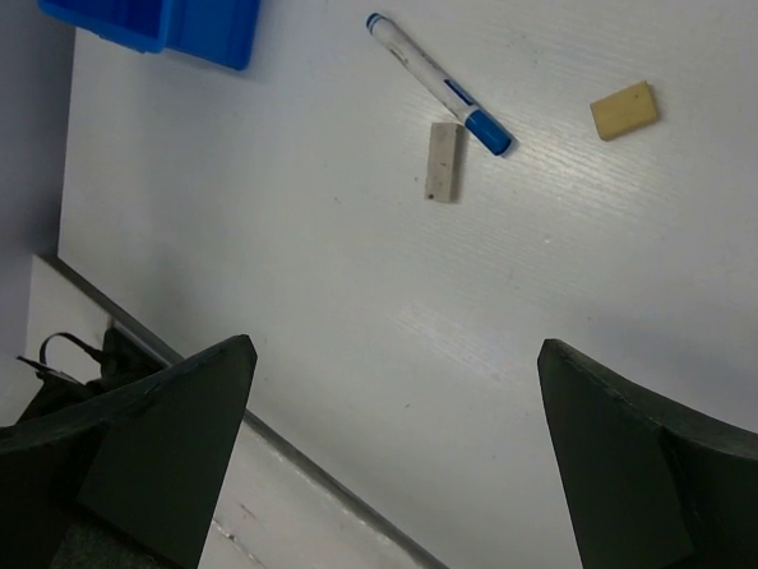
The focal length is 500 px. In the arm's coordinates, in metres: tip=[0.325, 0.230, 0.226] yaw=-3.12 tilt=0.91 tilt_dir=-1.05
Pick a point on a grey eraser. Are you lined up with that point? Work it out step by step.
Grey eraser: at (442, 161)
Going straight down, the gripper lands at: (573, 285)
Gap right in the picture ≈ -0.089 m
Gap up in the picture ≈ 0.082 m
Picture right, in the arm's axes = (cos(yaw), sin(yaw)) = (cos(-3.12), sin(-3.12)) = (-1.000, -0.022)
Picture up, in the arm's axes = (-sin(yaw), cos(yaw)) = (0.022, -1.000)
Move = gap right × picture right + gap up × picture up = -0.089 × (-1.000, -0.022) + 0.082 × (0.022, -1.000) = (0.091, -0.080) m
Target = tip + move = (0.325, 0.230) + (0.091, -0.080) = (0.416, 0.150) m
Distance to move = √(0.091² + (-0.080)²) = 0.121 m
Lined up (within 0.02 m)? 0.121 ≥ 0.02, so no
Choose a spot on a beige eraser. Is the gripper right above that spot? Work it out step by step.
Beige eraser: at (624, 110)
Going straight down, the gripper lands at: (573, 285)
Gap right in the picture ≈ 0.029 m
Gap up in the picture ≈ 0.104 m
Picture right, in the arm's axes = (cos(yaw), sin(yaw)) = (cos(-3.12), sin(-3.12)) = (-1.000, -0.022)
Picture up, in the arm's axes = (-sin(yaw), cos(yaw)) = (0.022, -1.000)
Move = gap right × picture right + gap up × picture up = 0.029 × (-1.000, -0.022) + 0.104 × (0.022, -1.000) = (-0.027, -0.105) m
Target = tip + move = (0.325, 0.230) + (-0.027, -0.105) = (0.298, 0.125) m
Distance to move = √((-0.027)² + (-0.105)²) = 0.108 m
Lined up (within 0.02 m)? 0.108 ≥ 0.02, so no
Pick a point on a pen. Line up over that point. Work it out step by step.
Pen: at (440, 83)
Going straight down, the gripper lands at: (573, 285)
Gap right in the picture ≈ -0.090 m
Gap up in the picture ≈ 0.135 m
Picture right, in the arm's axes = (cos(yaw), sin(yaw)) = (cos(-3.12), sin(-3.12)) = (-1.000, -0.022)
Picture up, in the arm's axes = (-sin(yaw), cos(yaw)) = (0.022, -1.000)
Move = gap right × picture right + gap up × picture up = -0.090 × (-1.000, -0.022) + 0.135 × (0.022, -1.000) = (0.093, -0.133) m
Target = tip + move = (0.325, 0.230) + (0.093, -0.133) = (0.418, 0.097) m
Distance to move = √(0.093² + (-0.133)²) = 0.162 m
Already lined up (within 0.02 m)? 0.162 ≥ 0.02, so no
